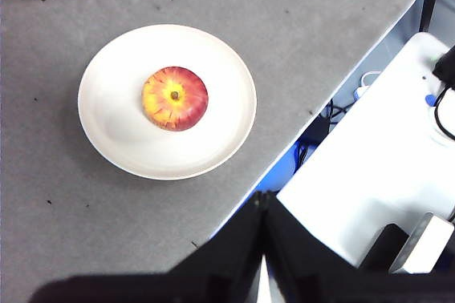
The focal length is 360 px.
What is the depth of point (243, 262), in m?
0.085
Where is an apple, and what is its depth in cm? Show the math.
Pixel: (175, 96)
Opposite edges: (151, 75), (197, 121)
Span in pixels = √((197 - 151)² + (121 - 75)²) = 65 px
True span ≈ 6.9 cm
Depth = focal length × true span / span in pixels = 360 × 6.9 / 65 = 38.2 cm
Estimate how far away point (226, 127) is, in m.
0.440
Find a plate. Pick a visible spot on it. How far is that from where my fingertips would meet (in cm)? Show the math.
Where the fingertips would meet: at (262, 203), depth ≈ 13.3 cm
Plate: at (147, 151), depth ≈ 41.4 cm
Ahead = object depth - fingertip depth = 41.4 - 13.3 = 28.1 cm
Right of the fingertips ≈ -13.1 cm
Down from the fingertips ≈ -0.2 cm
Straight-line distance = √(ahead² + right² + down²) = √(28.1² + (-13.1)² + (-0.2)²) = 31.0 cm
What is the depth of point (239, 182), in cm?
43.0
